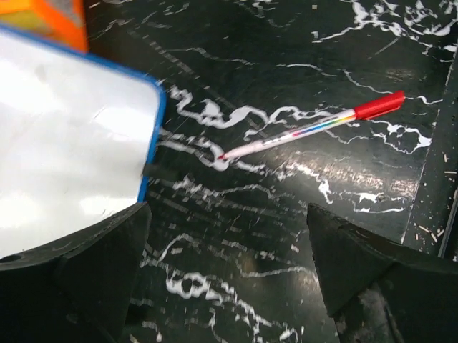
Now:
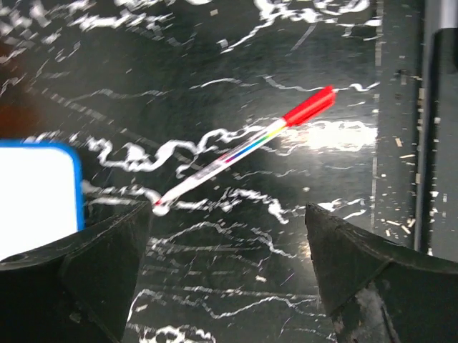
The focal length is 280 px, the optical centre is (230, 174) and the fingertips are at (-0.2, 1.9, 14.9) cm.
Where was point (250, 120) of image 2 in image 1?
[322, 105]
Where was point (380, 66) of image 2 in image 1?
[446, 87]
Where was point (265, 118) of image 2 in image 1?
[335, 106]
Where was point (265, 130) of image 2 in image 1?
[335, 116]
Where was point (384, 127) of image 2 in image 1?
[435, 142]
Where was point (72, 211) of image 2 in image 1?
[147, 144]
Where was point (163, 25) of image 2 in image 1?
[267, 7]
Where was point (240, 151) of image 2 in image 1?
[307, 129]
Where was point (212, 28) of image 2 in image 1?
[309, 20]
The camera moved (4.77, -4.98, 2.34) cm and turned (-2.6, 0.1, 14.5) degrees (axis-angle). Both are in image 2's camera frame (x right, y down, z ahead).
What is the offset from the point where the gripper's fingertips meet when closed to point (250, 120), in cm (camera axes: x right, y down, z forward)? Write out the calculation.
Match in image 1: (322, 105)
Lens distortion: small
With the camera's turn undone = (322, 105) rotated by (2.6, -0.1, -14.5) degrees = (301, 70)
Parallax in x = 301 - 250 = 51 px
Pixels from centre = 301 - 230 = 71 px
Depth = (focal length × move right - pixels from centre × move ahead) / parallax = (280 × 4.77 - 71 × 2.34) / 51 = (1335.6 - 166.14) / 51 = 1169.46 / 51 = 22.9 cm
Right of the camera = (x - centre x) × depth / focal length = (250 - 230) × 22.9 / 280 = 1.6 cm
Down from the camera = (y - centre y) × depth / focal length = (120 - 174) × 22.9 / 280 = -4.4 cm
From the fingertips = (right, down, depth) - fingertips = (1.6, -4.4, 22.9) - (-0.2, 1.9, 14.9) = (1.8, -6.3, 8.0) cm
Between the fingers? no
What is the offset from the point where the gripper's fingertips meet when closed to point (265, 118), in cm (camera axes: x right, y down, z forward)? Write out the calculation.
Match in image 1: (335, 106)
Lens distortion: small
With the camera's turn undone = (335, 106) rotated by (2.6, -0.1, -14.5) degrees = (314, 68)
Parallax in y = 68 - 118 = -50 px
Pixels from centre = 68 - 174 = -106 px
Depth = (focal length × move down - pixels from centre × move ahead) / parallax = (280 × (-4.98) - (-106) × 2.34) / (-50) = (-1394.4 - (-248.04)) / (-50) = -1146.36 / (-50) = 22.9 cm
Right of the camera = (x - centre x) × depth / focal length = (265 - 230) × 22.9 / 280 = 2.9 cm
Down from the camera = (y - centre y) × depth / focal length = (118 - 174) × 22.9 / 280 = -4.6 cm
From the fingertips = (right, down, depth) - fingertips = (2.9, -4.6, 22.9) - (-0.2, 1.9, 14.9) = (3.1, -6.5, 8.0) cm
Between the fingers? no
